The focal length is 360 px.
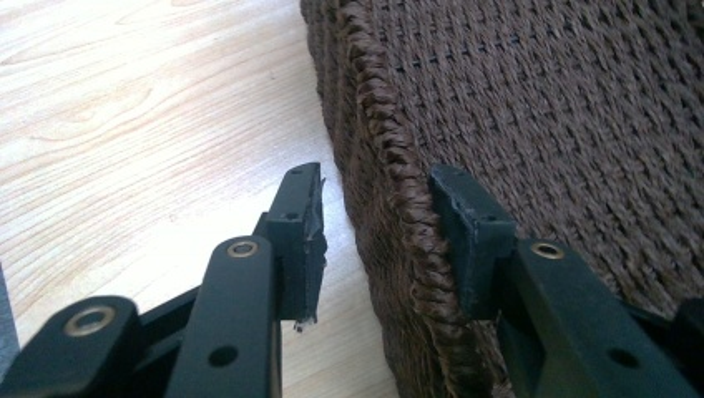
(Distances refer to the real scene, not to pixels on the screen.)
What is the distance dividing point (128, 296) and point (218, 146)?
97 millimetres

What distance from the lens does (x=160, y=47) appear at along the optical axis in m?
0.237

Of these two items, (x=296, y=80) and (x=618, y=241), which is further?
(x=296, y=80)

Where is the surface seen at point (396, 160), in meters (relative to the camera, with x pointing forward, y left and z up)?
(0.095, -0.012, 0.010)

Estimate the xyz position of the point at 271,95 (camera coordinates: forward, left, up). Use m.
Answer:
(0.227, 0.051, 0.066)

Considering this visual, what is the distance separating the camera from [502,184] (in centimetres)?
20.1

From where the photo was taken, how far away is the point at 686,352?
0.198 ft

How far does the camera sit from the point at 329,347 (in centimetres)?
18.8

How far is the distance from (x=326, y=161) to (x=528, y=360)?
0.533 feet

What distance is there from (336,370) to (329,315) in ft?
0.090

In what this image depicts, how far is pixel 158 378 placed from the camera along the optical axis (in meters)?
0.061

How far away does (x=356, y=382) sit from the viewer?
0.184m

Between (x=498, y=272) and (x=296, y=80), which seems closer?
(x=498, y=272)

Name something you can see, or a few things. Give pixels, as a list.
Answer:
- wicker basket (517, 108)

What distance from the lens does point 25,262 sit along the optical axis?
200mm

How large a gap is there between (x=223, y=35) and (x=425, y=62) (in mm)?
135

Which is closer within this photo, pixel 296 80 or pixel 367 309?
pixel 367 309

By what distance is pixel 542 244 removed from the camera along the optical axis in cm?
7.7
